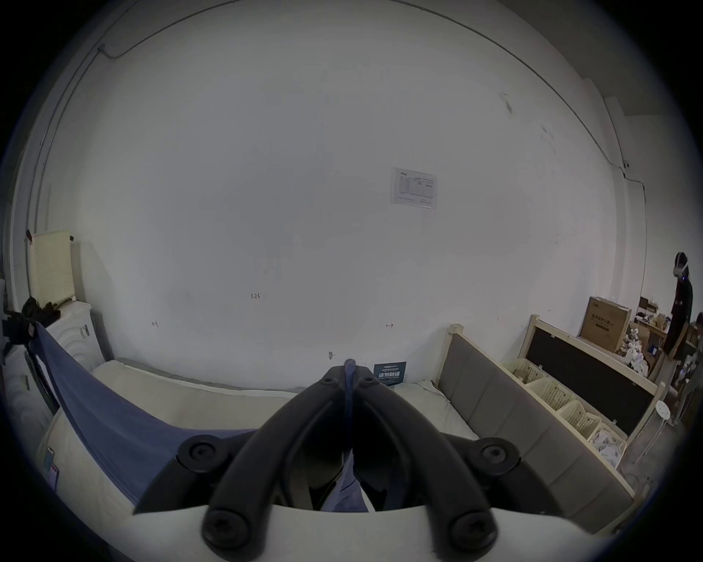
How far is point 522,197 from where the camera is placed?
3.102 ft

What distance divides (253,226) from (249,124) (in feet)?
1.538

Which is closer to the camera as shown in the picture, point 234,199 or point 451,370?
point 234,199

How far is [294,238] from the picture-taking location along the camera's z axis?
32.04 inches

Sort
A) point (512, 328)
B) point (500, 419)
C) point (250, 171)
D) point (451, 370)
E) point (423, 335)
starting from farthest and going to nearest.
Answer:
point (512, 328)
point (423, 335)
point (451, 370)
point (250, 171)
point (500, 419)

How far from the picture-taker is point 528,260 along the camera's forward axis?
3.429ft

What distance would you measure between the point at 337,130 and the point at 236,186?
19.14 inches

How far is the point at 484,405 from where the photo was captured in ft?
1.984

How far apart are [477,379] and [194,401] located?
122.7 cm

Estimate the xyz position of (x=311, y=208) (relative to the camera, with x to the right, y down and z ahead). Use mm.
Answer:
(-163, -295, 799)

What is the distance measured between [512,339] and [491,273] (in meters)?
0.602

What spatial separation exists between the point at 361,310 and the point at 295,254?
37.5cm

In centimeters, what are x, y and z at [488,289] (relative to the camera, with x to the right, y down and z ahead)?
(78.2, 4.8, 102.5)

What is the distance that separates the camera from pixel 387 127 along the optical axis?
761 mm

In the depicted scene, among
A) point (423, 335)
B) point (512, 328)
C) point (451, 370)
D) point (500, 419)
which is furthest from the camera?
point (512, 328)

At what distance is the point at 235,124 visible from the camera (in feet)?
2.127

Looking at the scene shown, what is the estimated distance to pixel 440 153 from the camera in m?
0.823

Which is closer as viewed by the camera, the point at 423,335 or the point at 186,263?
the point at 186,263

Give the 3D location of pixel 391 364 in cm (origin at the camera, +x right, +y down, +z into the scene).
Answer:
(20.9, 43.1, 101.3)

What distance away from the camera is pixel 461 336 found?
88.5 cm

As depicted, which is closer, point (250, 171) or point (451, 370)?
point (250, 171)

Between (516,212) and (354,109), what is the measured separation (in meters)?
1.075

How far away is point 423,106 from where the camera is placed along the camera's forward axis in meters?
0.753
